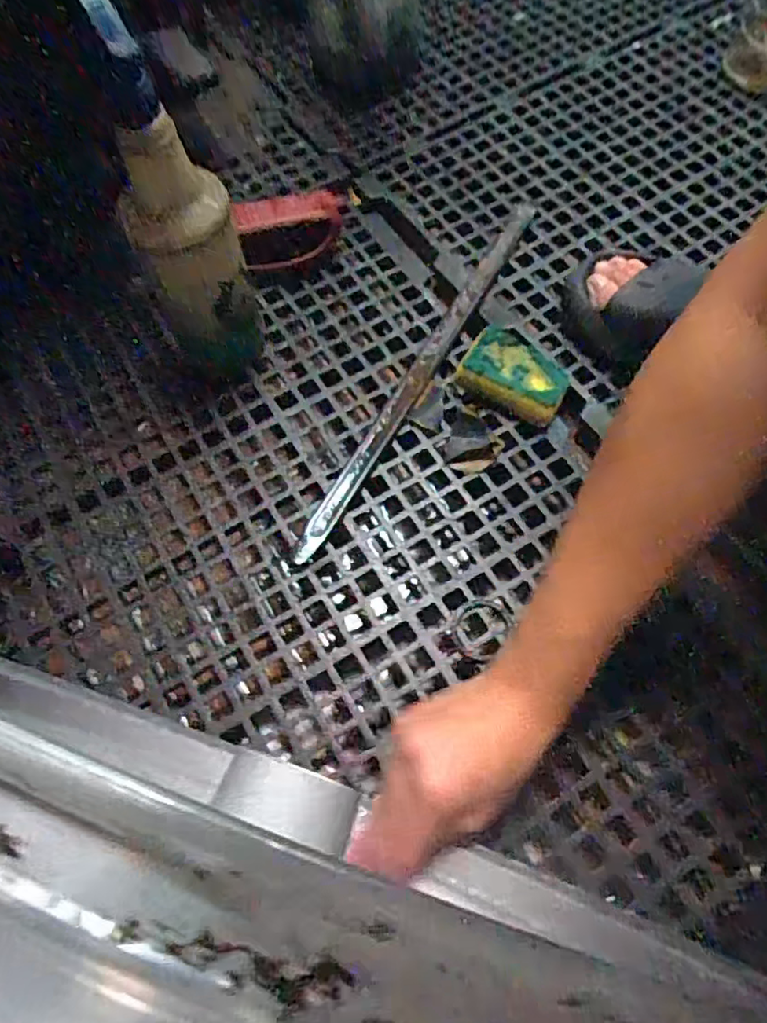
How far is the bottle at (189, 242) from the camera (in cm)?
50.8
